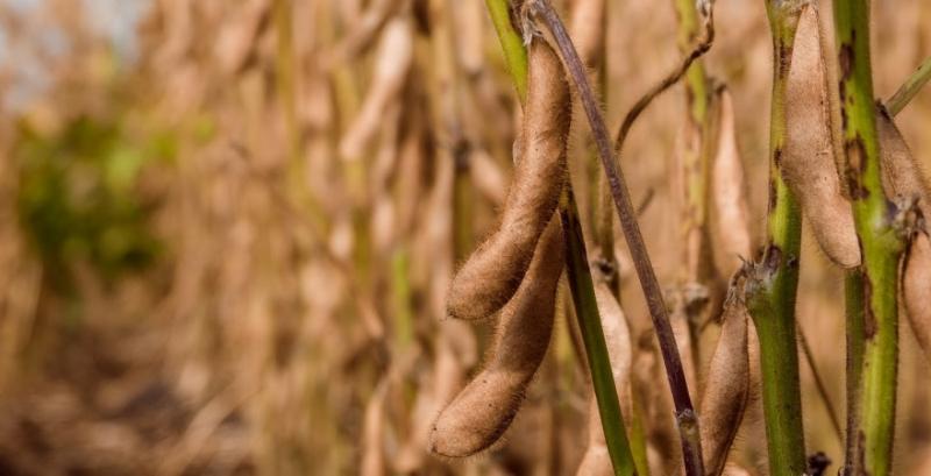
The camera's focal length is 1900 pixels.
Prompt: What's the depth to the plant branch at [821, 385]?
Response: It's 14 in away.

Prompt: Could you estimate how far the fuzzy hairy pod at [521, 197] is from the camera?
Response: I'd estimate 12 in.

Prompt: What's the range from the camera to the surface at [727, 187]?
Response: Estimated at 15 in.

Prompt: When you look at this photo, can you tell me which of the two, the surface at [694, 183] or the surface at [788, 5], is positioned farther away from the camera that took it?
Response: My answer is the surface at [694, 183].

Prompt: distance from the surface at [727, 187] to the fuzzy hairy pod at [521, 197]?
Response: Around 3 in.

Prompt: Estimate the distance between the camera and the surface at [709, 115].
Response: Depth: 15 in.

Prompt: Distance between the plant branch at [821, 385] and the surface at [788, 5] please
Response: Straight line: 4 in.

